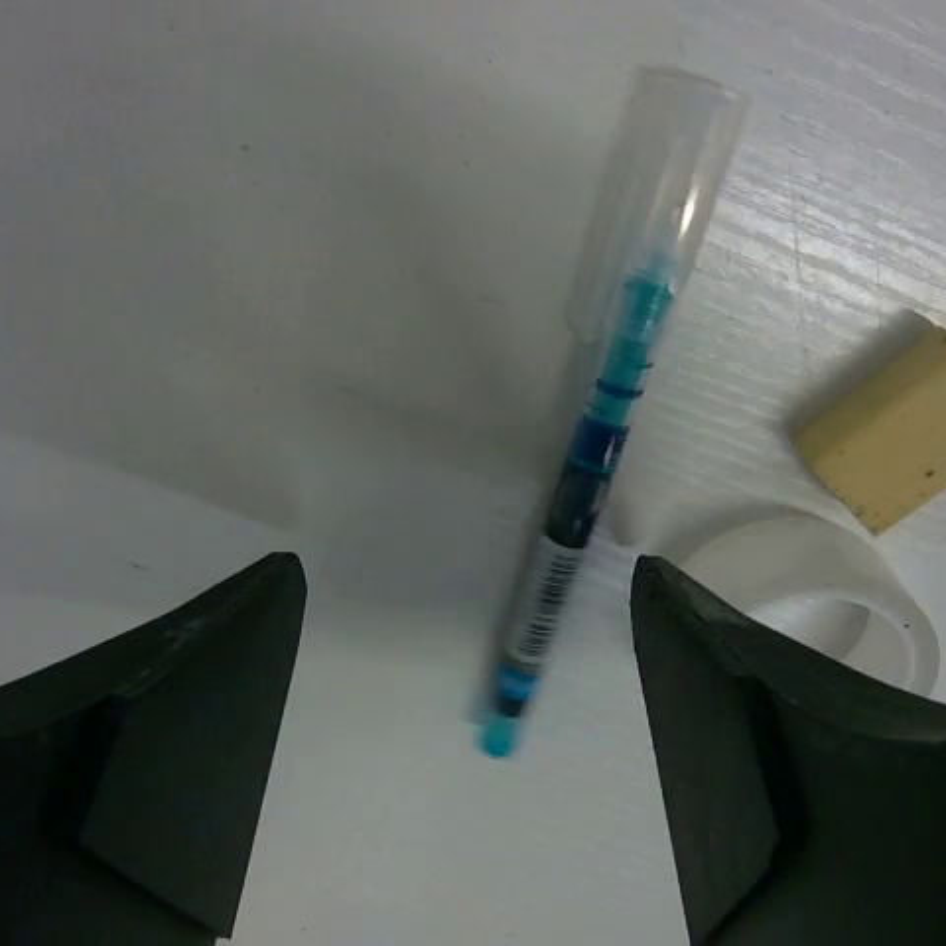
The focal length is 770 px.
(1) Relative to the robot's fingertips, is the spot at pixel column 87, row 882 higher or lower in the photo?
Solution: Lower
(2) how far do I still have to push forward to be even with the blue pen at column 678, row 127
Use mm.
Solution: Approximately 37 mm
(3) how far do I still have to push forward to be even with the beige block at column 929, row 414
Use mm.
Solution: Approximately 8 mm
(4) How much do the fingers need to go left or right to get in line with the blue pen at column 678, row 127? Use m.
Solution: 0.03 m right
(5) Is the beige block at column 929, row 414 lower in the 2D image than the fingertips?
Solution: No
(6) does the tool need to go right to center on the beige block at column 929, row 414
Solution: Yes
